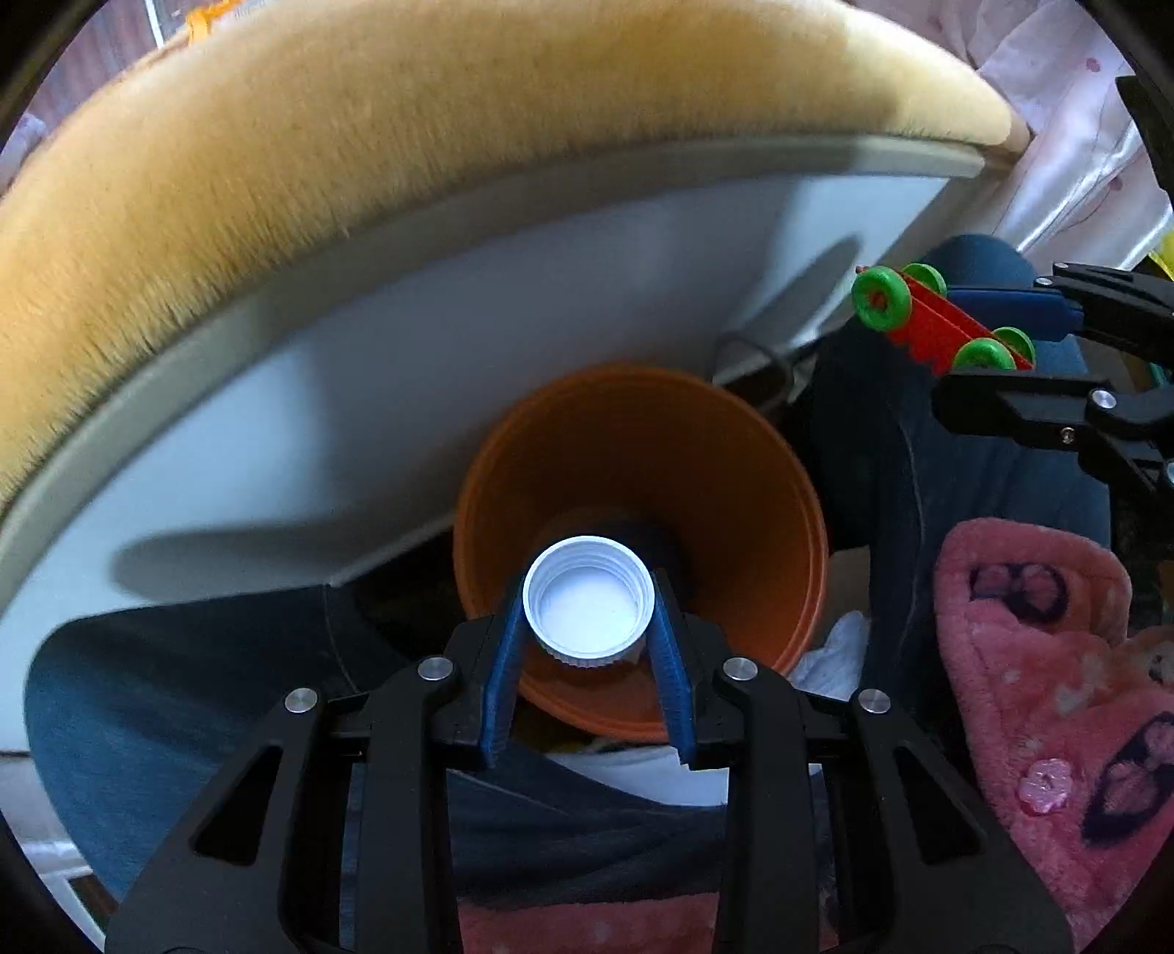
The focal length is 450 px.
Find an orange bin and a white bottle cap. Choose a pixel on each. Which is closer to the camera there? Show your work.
Orange bin: pixel (741, 469), depth ≈ 33.3 cm
White bottle cap: pixel (589, 604), depth ≈ 10.8 cm
Compare the depths: 10.8 < 33.3
Answer: white bottle cap
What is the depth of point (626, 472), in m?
0.416
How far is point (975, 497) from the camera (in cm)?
16.8
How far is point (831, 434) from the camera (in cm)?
28.1
